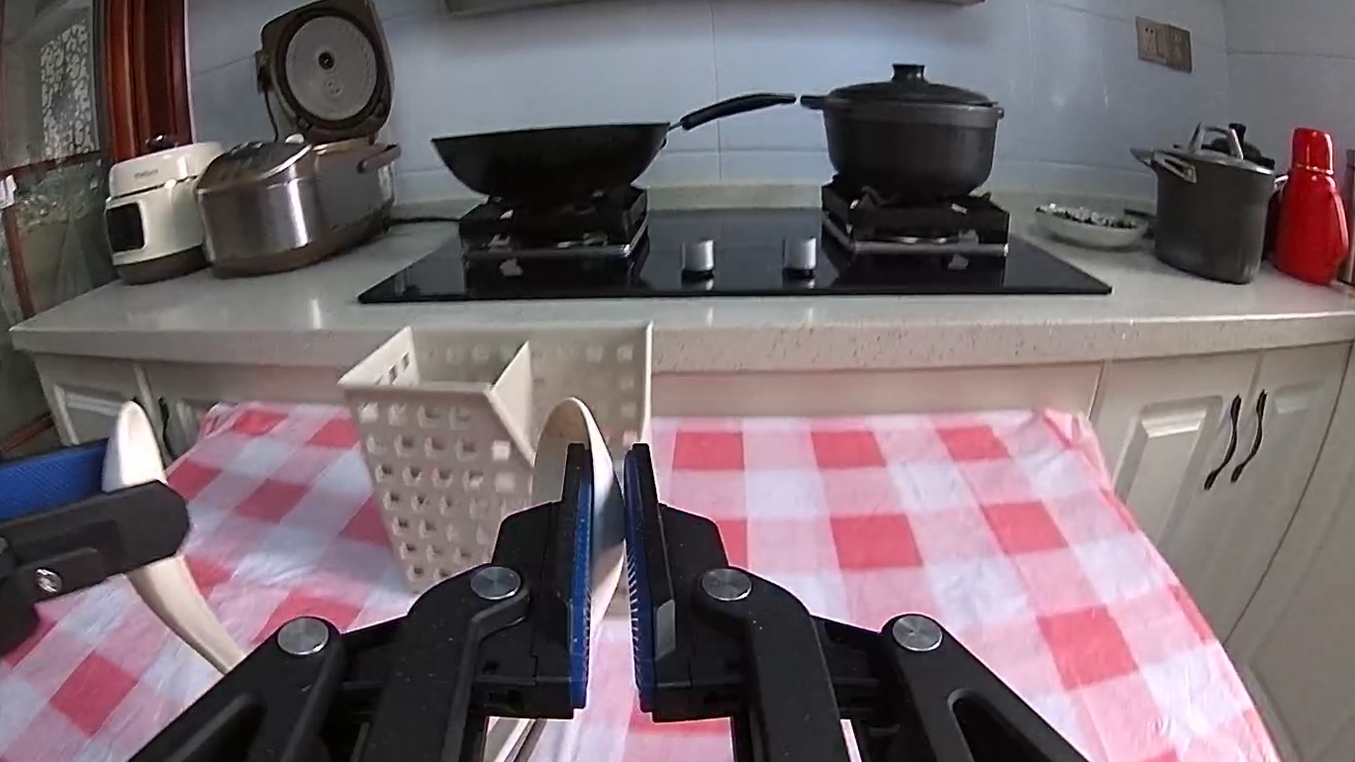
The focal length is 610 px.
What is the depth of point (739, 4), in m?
0.933
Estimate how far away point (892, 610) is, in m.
0.293
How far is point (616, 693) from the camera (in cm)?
26.7
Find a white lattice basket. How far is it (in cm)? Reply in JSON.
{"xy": [450, 409], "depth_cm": 28.3}
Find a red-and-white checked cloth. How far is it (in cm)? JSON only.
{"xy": [990, 524], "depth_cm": 34.2}
